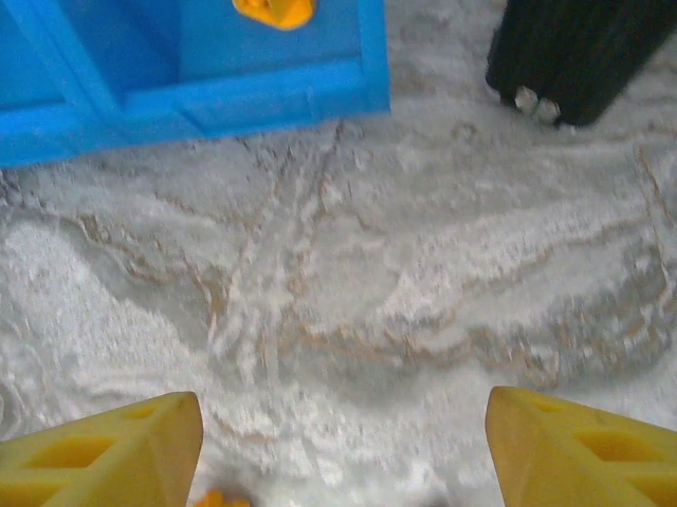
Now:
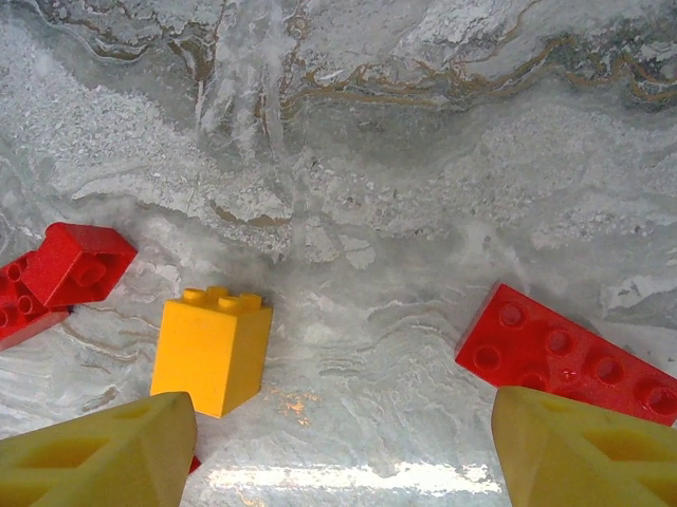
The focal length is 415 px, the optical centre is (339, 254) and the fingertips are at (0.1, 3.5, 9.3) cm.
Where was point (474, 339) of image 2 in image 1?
out of view
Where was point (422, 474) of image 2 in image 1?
out of view
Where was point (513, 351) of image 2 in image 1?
out of view
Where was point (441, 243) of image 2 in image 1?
[393, 473]
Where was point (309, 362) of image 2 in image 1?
out of view
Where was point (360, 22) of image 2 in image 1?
[342, 292]
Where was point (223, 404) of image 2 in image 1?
out of view
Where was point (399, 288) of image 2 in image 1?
[360, 506]
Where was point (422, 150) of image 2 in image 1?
[382, 397]
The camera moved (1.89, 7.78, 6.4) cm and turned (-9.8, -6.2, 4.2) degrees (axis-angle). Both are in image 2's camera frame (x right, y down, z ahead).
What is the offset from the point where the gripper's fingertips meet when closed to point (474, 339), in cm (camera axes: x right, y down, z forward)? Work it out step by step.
Same point in image 1: out of view, so can't triangulate
Estimated depth: about 14.1 cm
Right of the camera = (x - centre x) * depth / focal length = (474 - 339) * 14.1 / 415 = 4.6 cm
Down from the camera = (y - centre y) * depth / focal length = (339 - 254) * 14.1 / 415 = 2.9 cm
From the fingertips = (right, down, depth) - fingertips = (4.6, 2.9, 14.1) - (0.1, 3.5, 9.3) = (4.5, -0.6, 4.8) cm
Between the fingers? no
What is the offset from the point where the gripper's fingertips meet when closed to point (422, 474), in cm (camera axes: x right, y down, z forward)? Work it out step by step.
Same point in image 1: out of view, so can't triangulate
Estimated depth: about 16.1 cm
Right of the camera: about 3.2 cm
Down from the camera: about 8.7 cm
From the fingertips = (right, down, depth) - fingertips = (3.2, 8.7, 16.1) - (0.1, 3.5, 9.3) = (3.1, 5.2, 6.8) cm
Between the fingers? no
